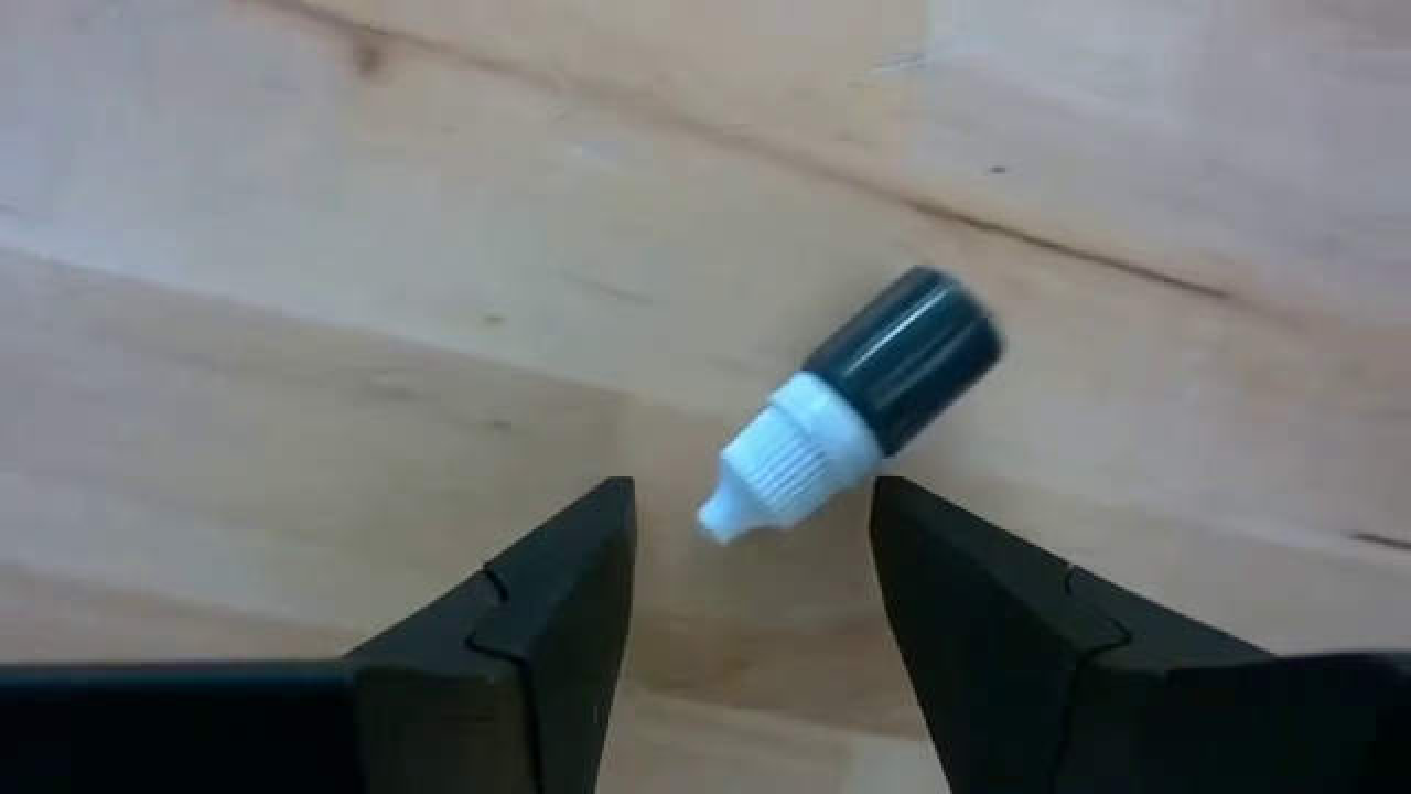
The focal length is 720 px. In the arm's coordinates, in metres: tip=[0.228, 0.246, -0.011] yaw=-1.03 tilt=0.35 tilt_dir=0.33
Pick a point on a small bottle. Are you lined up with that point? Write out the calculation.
Small bottle: pixel (871, 398)
Spot straight below the gripper: (771, 514)
Offset right in the image ≈ 0.012 m
Offset up in the image ≈ 0.018 m
Image right, in the arm's axes = (cos(yaw), sin(yaw)) = (cos(-1.03), sin(-1.03)) = (0.515, -0.857)
Image up, in the arm's axes = (-sin(yaw), cos(yaw)) = (0.857, 0.515)
Move = offset right * image right + offset up * image up = 0.012 * (0.515, -0.857) + 0.018 * (0.857, 0.515) = (0.022, -0.001) m
New position = tip + move = (0.228, 0.246) + (0.022, -0.001) = (0.250, 0.245) m
Length of the move = sqrt(0.022^2 + (-0.001)^2) = 0.022 m
Lined up (within 0.02 m)? 0.022 >= 0.02, so no
